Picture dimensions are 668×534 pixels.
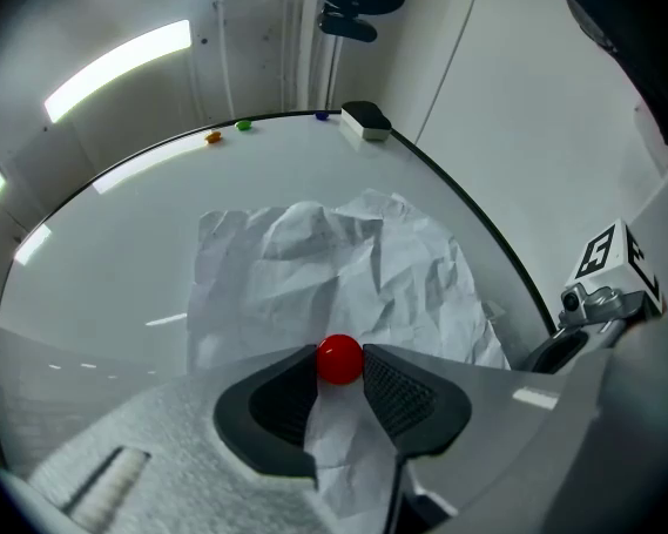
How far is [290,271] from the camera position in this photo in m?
0.126

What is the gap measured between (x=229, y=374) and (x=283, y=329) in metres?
0.052

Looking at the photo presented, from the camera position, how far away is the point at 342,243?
144 millimetres

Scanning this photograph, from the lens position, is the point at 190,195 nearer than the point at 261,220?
No

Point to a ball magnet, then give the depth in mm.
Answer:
[341,360], 99 mm

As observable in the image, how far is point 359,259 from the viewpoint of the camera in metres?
0.140

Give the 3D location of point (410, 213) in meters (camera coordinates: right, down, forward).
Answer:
(0.077, -0.054, 0.165)

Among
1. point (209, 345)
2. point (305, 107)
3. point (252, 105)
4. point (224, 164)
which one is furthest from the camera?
point (305, 107)

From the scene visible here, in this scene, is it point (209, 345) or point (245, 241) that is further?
point (245, 241)

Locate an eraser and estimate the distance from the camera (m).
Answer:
(365, 121), 0.243 m

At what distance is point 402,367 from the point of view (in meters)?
0.066

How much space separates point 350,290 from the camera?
0.128 meters

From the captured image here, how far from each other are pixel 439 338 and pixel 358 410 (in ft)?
0.241

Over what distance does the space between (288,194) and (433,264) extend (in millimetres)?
156

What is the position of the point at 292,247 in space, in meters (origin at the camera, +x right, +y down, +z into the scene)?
(-0.032, -0.015, 0.134)

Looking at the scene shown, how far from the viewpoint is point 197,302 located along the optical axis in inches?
3.87

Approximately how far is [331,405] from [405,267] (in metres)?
0.111

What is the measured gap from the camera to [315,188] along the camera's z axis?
0.184 m

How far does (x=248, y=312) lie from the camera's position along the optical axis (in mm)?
105
